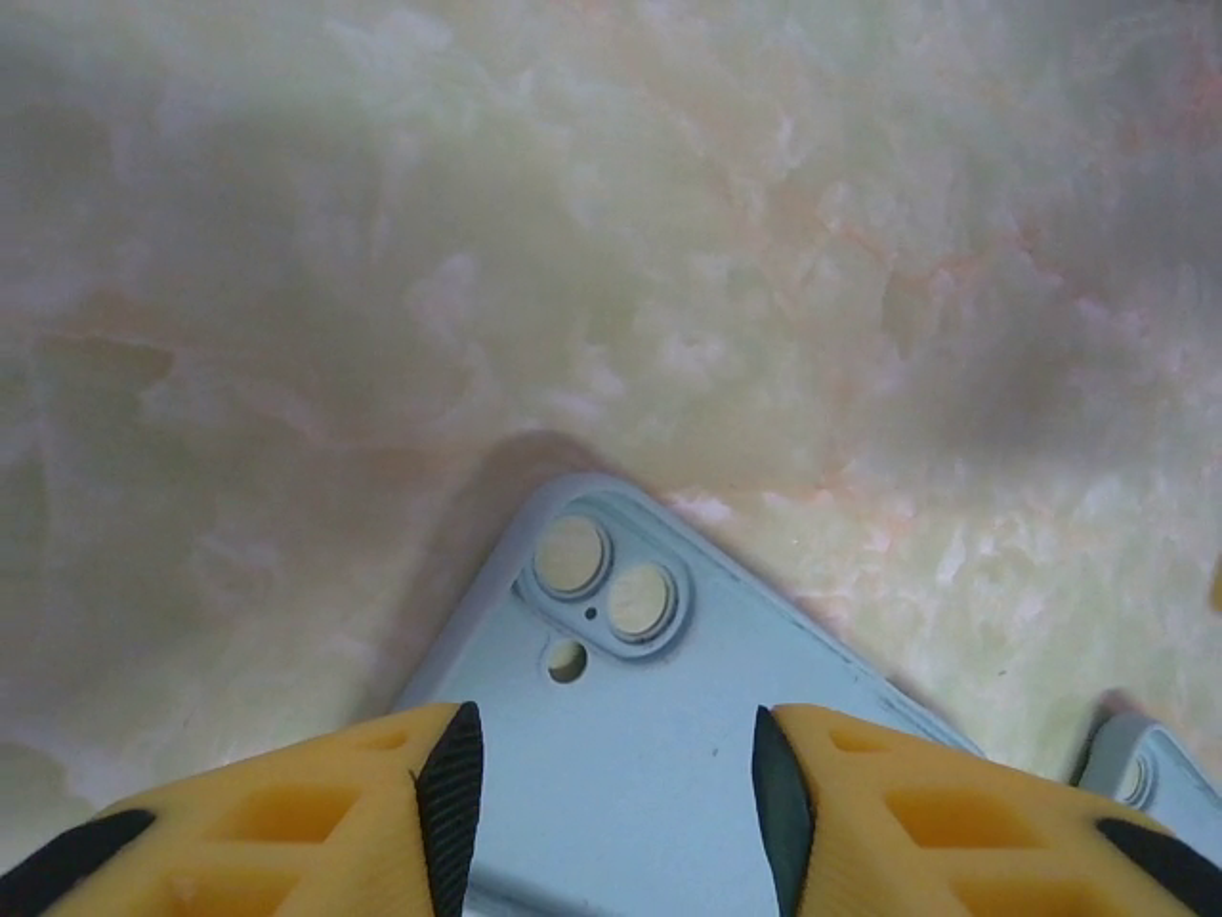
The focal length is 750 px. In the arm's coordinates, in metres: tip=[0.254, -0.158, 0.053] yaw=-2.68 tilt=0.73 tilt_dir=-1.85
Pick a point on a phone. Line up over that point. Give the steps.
Phone: at (617, 650)
Spot straight below the gripper: (500, 629)
Gap right in the image ≈ 0.024 m
Gap up in the image ≈ -0.006 m
Image right, in the arm's axes = (cos(yaw), sin(yaw)) = (cos(-2.68), sin(-2.68)) = (-0.895, -0.445)
Image up, in the arm's axes = (-sin(yaw), cos(yaw)) = (0.445, -0.895)
Move = gap right · image right + gap up · image up = 0.024 · (-0.895, -0.445) + (-0.006) · (0.445, -0.895) = (-0.024, -0.005) m
Target = tip + move = (0.254, -0.158) + (-0.024, -0.005) = (0.230, -0.163) m
Length of the move = √((-0.024)² + (-0.005)²) = 0.025 m
Lined up to begin with (within 0.02 m)? 0.025 ≥ 0.02, so no
